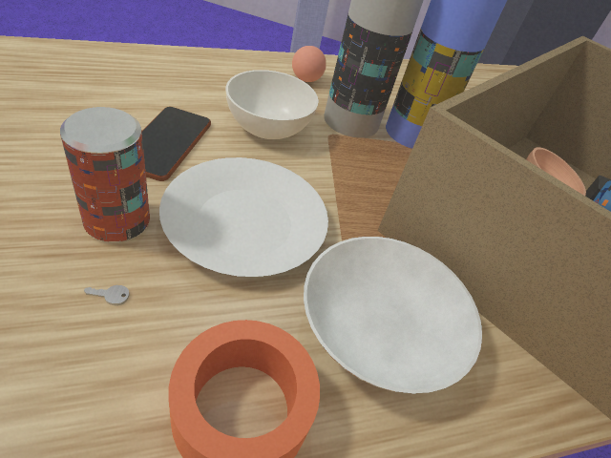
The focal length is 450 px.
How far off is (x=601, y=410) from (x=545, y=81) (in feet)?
1.397

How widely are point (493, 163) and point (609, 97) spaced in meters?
0.391

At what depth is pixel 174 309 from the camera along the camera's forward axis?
0.422 m

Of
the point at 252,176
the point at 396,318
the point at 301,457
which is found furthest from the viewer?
the point at 252,176

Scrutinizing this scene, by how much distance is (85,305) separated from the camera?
40.8cm

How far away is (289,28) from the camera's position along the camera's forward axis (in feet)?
8.919

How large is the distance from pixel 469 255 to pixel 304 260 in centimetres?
16.9

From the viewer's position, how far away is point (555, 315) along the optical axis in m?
0.420

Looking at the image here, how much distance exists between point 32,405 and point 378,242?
0.336 metres

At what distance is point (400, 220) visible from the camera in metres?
0.511

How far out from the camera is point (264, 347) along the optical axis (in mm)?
367

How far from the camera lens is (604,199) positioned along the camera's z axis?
0.540 m

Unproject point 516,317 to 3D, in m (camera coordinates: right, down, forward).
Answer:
(0.212, 0.088, 0.452)

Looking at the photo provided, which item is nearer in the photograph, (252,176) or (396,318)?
(396,318)

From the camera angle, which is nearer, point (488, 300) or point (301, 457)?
point (301, 457)

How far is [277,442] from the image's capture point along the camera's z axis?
31.1 centimetres

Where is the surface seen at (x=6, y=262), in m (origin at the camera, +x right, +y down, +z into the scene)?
(-0.281, 0.032, 0.424)

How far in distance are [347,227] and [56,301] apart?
0.311 meters

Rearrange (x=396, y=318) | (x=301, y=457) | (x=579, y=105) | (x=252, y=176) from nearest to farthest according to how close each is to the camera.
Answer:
1. (x=301, y=457)
2. (x=396, y=318)
3. (x=252, y=176)
4. (x=579, y=105)

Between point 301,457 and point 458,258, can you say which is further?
point 458,258

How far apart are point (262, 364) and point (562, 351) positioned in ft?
0.938

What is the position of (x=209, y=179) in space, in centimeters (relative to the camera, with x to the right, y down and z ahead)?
(-11.4, -5.8, 53.5)

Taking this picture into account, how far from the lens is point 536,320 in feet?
1.435
